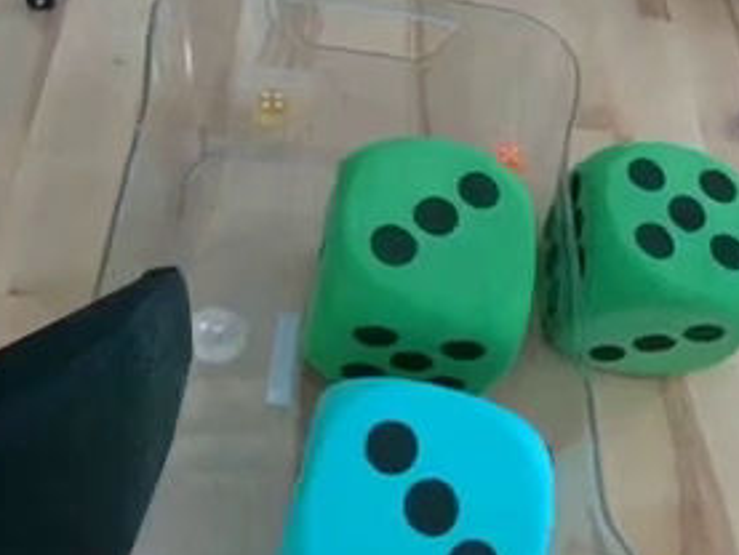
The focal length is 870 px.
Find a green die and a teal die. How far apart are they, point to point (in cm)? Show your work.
Green die: at (420, 297), depth ≈ 30.3 cm
Teal die: at (420, 516), depth ≈ 26.0 cm
Gap across the image ≈ 6.0 cm
Depth gap = 30.3 - 26.0 = 4.3 cm
Straight-line distance = √(gap across the image² + depth gap²) = √(6.0² + 4.3²) = 7.4 cm
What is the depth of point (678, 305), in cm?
34.1
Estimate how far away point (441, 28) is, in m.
0.500
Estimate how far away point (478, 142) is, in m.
0.458
